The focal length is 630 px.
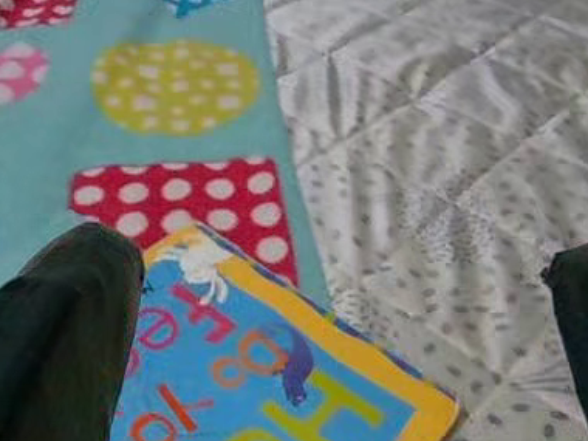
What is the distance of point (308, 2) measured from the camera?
2.068 ft

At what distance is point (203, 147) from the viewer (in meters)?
0.442

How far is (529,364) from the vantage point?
32.3 centimetres

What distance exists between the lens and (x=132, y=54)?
53.0cm

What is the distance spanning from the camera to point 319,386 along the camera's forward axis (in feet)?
0.970

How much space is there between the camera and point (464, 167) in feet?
1.454

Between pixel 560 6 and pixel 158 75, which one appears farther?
pixel 560 6

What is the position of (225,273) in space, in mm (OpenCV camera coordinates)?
(-38, 29, 347)

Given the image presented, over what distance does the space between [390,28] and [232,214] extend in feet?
0.972

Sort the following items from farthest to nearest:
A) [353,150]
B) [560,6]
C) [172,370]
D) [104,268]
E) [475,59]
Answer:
1. [560,6]
2. [475,59]
3. [353,150]
4. [172,370]
5. [104,268]

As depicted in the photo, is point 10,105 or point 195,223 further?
point 10,105

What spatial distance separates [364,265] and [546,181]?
0.510 ft

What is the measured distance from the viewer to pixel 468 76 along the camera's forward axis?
1.757 ft

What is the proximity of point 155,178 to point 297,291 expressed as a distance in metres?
0.137

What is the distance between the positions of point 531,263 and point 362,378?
0.464 ft

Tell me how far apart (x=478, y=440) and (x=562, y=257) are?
214mm

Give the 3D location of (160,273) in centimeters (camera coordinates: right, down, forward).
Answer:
(-7.3, 2.9, 34.4)

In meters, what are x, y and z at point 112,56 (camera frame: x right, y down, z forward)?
(-0.150, -0.135, 0.526)

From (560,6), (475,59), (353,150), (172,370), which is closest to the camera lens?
(172,370)

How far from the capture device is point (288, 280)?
1.169ft

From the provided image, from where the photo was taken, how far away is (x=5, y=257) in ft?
1.177

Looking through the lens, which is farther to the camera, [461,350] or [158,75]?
[158,75]

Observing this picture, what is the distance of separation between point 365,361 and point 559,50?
1.326 ft
